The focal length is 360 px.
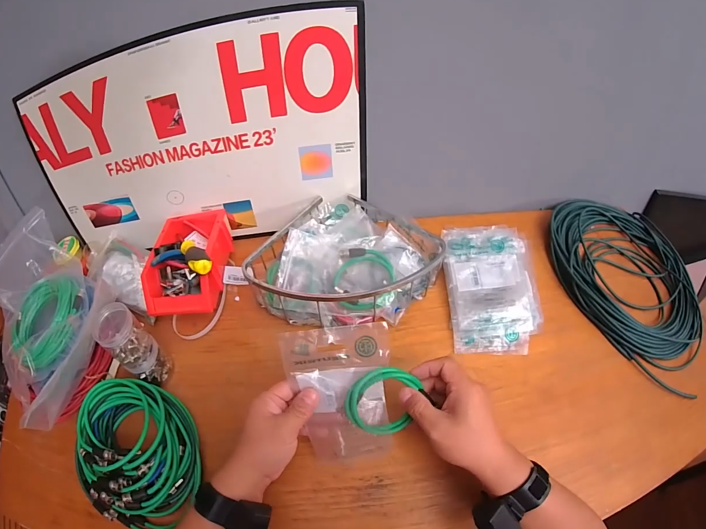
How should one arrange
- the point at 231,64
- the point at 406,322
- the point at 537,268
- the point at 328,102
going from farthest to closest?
the point at 537,268 > the point at 406,322 > the point at 328,102 > the point at 231,64

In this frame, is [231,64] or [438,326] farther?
[438,326]

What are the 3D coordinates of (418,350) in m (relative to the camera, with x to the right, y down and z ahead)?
(0.093, 0.123, 0.492)

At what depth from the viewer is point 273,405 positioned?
35.0cm

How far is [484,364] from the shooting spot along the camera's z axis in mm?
474

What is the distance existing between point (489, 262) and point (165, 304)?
521 mm

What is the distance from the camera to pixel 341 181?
58.8cm

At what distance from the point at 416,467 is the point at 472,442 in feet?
0.40

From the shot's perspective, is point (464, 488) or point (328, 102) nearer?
point (464, 488)

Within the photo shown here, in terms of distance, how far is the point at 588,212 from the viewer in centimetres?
67.2

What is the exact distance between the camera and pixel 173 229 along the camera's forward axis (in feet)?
1.90

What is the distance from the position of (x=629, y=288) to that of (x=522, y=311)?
28.9 centimetres

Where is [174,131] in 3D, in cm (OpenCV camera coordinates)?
(-27.4, -20.2, 46.7)

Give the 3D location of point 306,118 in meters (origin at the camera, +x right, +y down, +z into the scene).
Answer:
(-0.070, -0.216, 0.493)

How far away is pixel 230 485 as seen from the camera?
29.4cm

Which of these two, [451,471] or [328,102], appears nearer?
[451,471]

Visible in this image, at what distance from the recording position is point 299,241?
53.7 cm

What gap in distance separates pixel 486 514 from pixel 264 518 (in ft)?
0.68

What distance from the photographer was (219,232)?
55.6cm

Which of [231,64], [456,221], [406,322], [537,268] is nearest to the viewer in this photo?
[231,64]

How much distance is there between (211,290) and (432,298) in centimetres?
34.0

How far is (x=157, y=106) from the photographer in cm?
43.6

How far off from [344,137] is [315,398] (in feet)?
1.25
